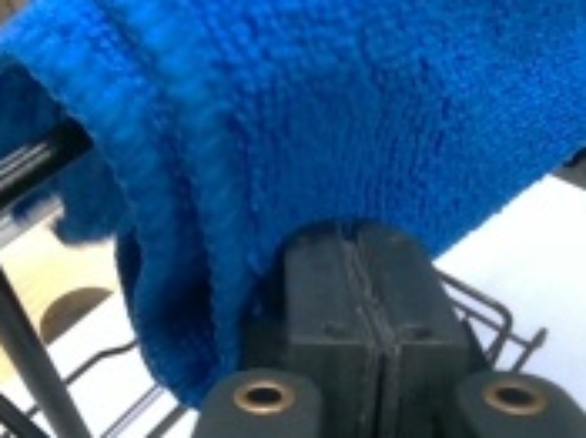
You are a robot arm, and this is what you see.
distance from camera to the surface at (x=296, y=249) in centimetres? Roughly is fine. 10 cm.
What distance separates the surface at (x=135, y=389) from the camera in centimetres? Roughly is fine. 36 cm.
Of the surface at (x=520, y=269) and the surface at (x=192, y=349), which is a longer way from the camera? The surface at (x=520, y=269).
quick q: the surface at (x=534, y=242) farther from cam than the surface at (x=122, y=426)? True or false? True.
distance from camera to the surface at (x=580, y=18) in centimetres? Roughly is fine. 15 cm.
Distance between the surface at (x=192, y=349) and the surface at (x=520, y=269) please
Measure in centimetres. Roughly is fine. 33 cm.
